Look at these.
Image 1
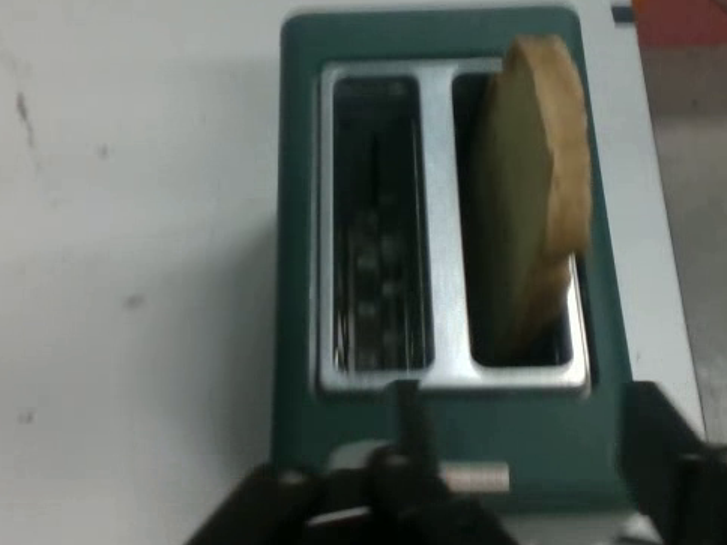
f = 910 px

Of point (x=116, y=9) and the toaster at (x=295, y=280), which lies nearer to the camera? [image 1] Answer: The toaster at (x=295, y=280).
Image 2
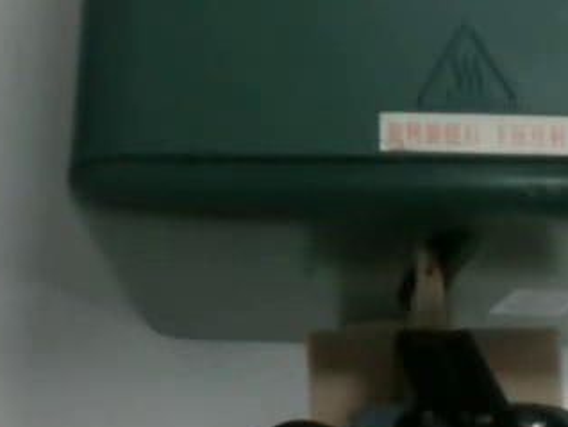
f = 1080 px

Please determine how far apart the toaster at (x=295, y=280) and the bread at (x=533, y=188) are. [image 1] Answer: 9.2 centimetres.
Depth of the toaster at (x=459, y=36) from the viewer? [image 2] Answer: 16.9 centimetres.
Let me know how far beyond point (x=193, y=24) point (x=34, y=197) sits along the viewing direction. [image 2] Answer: 17.0 centimetres.
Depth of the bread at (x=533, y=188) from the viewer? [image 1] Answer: 30.8 centimetres.
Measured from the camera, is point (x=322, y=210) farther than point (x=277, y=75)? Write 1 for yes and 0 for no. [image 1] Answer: 0
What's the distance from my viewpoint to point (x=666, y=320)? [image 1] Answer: 50.6 centimetres.
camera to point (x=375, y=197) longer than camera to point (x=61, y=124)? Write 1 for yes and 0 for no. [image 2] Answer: 0
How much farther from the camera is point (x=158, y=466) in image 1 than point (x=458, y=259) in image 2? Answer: 28.1 centimetres.
